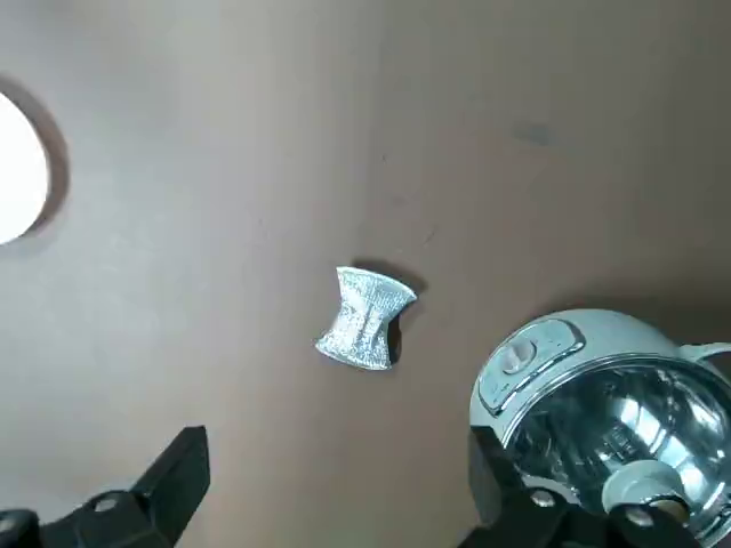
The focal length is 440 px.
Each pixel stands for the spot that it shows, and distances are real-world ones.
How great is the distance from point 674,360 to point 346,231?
13.23 inches

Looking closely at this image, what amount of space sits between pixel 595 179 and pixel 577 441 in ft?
0.961

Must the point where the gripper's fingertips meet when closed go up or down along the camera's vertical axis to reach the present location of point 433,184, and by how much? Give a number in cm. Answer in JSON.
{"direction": "up", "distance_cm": 15.4}

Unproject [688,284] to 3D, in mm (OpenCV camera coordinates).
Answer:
(362, 10, 495)

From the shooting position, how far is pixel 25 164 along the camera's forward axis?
490mm

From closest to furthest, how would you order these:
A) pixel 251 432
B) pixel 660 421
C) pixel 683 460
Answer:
1. pixel 683 460
2. pixel 660 421
3. pixel 251 432

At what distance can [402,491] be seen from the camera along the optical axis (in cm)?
58.1

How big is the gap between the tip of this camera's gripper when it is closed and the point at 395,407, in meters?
0.410

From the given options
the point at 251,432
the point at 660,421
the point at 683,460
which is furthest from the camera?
the point at 251,432

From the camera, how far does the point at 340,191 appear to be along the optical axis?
484 mm

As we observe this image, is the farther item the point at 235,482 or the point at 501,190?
the point at 235,482

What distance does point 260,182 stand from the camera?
0.485m

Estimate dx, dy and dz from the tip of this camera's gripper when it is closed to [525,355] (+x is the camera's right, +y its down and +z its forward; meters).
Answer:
(0.163, 0.023, 0.273)

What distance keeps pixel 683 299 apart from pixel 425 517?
16.54 inches

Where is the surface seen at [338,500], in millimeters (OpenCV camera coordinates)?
(-38, 301, 589)

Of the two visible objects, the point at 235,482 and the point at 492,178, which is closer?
the point at 492,178

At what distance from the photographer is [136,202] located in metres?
0.497

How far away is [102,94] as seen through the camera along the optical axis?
0.468 meters

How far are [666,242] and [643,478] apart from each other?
0.258m

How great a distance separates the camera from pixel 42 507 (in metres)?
0.608

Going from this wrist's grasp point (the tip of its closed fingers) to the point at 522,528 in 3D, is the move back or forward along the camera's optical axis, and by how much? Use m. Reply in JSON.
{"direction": "back", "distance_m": 0.069}

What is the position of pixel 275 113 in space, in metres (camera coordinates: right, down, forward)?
(-0.096, -0.172, 0.466)

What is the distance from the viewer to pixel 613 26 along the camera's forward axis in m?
0.432

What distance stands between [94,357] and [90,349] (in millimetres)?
11

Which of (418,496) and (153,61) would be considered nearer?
(153,61)

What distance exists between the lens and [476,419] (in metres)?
0.479

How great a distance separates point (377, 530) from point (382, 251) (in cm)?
38.7
